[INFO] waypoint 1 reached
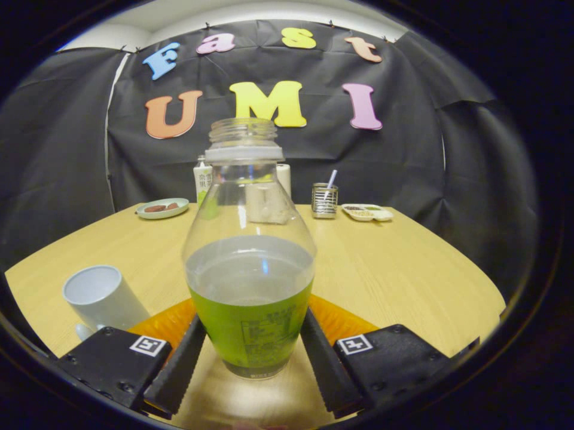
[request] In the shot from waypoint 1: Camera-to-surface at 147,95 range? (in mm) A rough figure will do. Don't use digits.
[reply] Six hundred thirteen millimetres
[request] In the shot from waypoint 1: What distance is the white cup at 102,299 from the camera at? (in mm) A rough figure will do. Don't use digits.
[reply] Eighty-three millimetres
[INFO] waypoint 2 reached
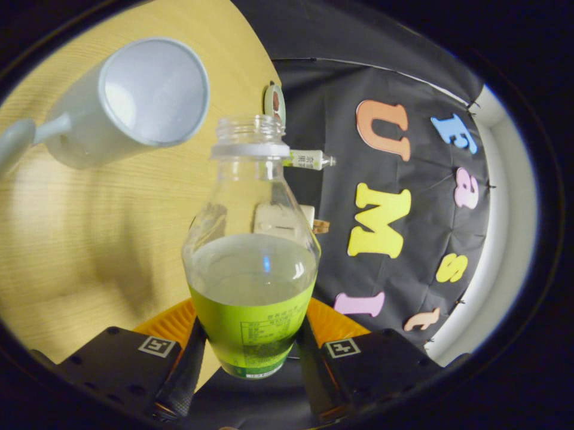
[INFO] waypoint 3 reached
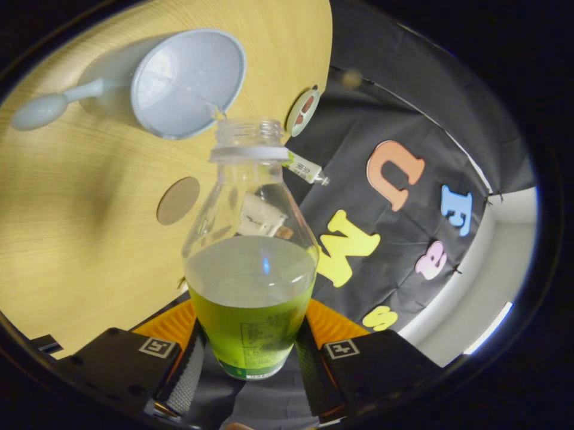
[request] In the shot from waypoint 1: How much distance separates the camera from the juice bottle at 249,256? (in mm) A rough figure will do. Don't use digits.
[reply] Eighty-one millimetres
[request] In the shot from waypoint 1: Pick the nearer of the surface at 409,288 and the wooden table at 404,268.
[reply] The surface at 409,288
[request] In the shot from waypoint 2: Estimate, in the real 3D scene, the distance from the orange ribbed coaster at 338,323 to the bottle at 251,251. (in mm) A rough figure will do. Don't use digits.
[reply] Seventy-seven millimetres
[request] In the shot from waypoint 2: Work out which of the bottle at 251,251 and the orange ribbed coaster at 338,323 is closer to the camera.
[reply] The bottle
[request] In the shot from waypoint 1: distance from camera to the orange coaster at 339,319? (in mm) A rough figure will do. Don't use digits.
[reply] One hundred five millimetres
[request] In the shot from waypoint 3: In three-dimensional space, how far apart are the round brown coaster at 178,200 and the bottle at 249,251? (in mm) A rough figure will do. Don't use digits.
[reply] Three hundred seventy-eight millimetres
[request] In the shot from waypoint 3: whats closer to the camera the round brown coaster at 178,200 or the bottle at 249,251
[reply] The bottle
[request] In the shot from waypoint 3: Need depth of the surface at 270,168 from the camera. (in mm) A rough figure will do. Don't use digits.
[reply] Eighty-three millimetres
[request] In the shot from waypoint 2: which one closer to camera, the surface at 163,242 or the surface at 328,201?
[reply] The surface at 163,242
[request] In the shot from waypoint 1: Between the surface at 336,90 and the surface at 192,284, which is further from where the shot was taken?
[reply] The surface at 336,90
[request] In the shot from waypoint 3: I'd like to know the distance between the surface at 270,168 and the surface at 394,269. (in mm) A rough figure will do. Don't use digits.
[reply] One thousand millimetres
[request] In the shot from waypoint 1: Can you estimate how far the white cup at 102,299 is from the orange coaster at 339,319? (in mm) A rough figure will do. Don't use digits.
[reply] One hundred eighty-two millimetres
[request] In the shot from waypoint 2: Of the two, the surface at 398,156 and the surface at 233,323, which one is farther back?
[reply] The surface at 398,156
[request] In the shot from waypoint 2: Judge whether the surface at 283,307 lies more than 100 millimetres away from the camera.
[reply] No
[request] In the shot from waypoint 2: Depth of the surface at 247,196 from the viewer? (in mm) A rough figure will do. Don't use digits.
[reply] Eighty millimetres
